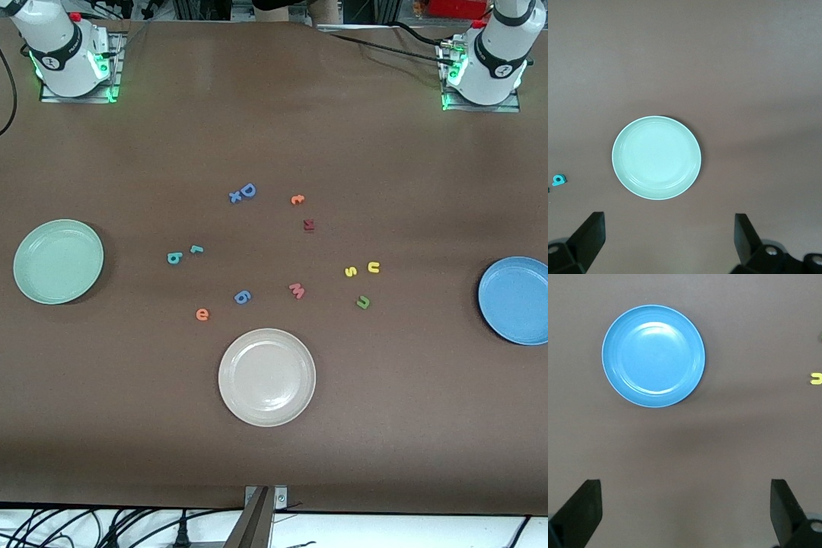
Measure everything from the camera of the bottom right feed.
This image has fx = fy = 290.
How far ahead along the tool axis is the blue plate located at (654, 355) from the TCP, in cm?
40.9 cm
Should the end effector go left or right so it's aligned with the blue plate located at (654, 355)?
left
